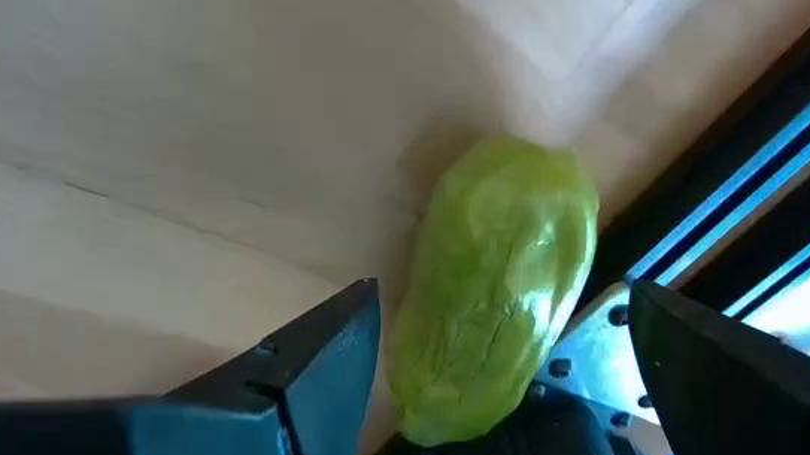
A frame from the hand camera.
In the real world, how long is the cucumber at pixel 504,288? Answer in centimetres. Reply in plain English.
In real life, the cucumber at pixel 504,288 is about 8.4 centimetres long.

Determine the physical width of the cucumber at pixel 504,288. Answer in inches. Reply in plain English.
From the image, the width of the cucumber at pixel 504,288 is estimated at 1.7 inches.

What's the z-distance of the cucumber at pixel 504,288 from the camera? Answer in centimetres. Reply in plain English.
The cucumber at pixel 504,288 is at a depth of 11.3 centimetres.

